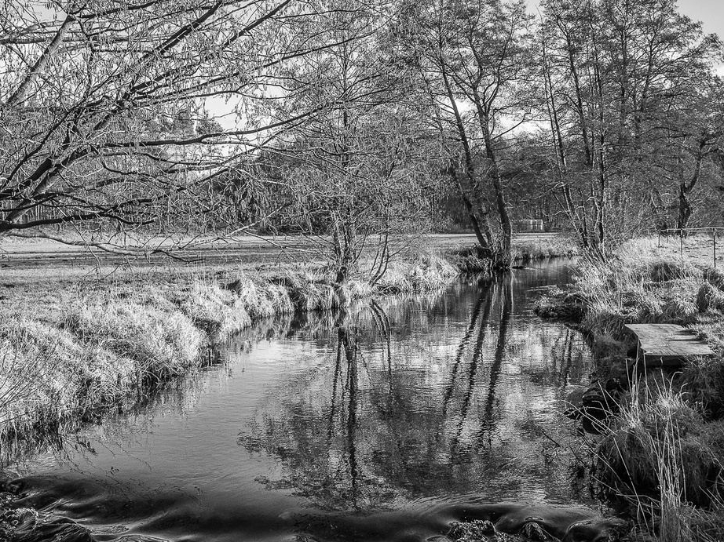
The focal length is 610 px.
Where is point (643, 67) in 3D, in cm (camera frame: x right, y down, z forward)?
(1426, -1037, 3152)

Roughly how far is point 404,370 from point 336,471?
5035 millimetres

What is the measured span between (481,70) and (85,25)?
92.2ft

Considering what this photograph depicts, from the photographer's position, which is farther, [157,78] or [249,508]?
[249,508]

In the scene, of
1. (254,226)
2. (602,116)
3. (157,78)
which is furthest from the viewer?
(602,116)

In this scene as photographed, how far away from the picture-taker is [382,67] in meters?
6.14

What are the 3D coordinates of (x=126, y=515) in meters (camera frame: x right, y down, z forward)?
(-2.42, 2.50, 6.24)

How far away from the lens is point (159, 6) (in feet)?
18.7

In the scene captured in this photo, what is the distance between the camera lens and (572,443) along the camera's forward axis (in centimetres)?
795

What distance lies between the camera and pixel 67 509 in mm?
6332

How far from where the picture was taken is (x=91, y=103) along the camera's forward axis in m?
4.96

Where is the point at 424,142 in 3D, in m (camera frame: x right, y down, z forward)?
(1.73, -3.64, 17.20)

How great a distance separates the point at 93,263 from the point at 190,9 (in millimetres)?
3150

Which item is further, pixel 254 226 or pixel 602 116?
pixel 602 116

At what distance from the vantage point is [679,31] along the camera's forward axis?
30461mm

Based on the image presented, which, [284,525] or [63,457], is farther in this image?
[63,457]

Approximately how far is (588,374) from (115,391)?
8.38 m

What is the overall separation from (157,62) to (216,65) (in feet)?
1.73

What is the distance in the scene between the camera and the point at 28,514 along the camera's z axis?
6.12 m

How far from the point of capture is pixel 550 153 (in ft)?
104

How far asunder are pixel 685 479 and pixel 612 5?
29.2 metres

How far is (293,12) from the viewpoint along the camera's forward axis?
6099 mm

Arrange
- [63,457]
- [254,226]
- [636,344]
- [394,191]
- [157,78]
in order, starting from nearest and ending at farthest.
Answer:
[157,78] < [254,226] < [63,457] < [636,344] < [394,191]
